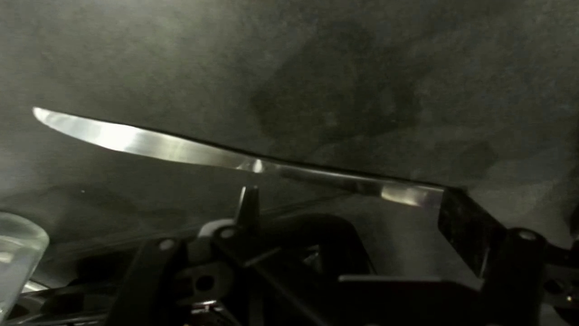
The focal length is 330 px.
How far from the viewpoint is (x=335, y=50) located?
12.5 centimetres

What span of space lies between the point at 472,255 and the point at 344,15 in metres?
0.105

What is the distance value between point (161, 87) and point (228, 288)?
86 millimetres

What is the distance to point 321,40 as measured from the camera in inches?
4.82

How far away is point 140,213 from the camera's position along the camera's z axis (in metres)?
0.209

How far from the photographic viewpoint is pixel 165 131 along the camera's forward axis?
6.24 inches

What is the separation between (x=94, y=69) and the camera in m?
0.135

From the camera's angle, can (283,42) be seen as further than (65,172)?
No

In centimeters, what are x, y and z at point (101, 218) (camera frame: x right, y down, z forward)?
(-12.2, 3.6, 21.5)

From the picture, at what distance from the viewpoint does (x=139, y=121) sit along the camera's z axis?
154 millimetres

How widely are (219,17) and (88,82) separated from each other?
0.066m

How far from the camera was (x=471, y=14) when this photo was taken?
114mm

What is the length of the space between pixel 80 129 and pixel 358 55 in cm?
13.3

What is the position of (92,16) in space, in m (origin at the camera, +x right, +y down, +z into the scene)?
(-0.071, -0.052, 0.119)

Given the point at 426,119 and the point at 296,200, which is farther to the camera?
the point at 296,200

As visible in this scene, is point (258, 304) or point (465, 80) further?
point (465, 80)

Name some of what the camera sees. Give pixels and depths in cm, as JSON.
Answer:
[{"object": "table knife", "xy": [258, 165], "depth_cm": 17.3}]

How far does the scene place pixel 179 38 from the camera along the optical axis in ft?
0.406
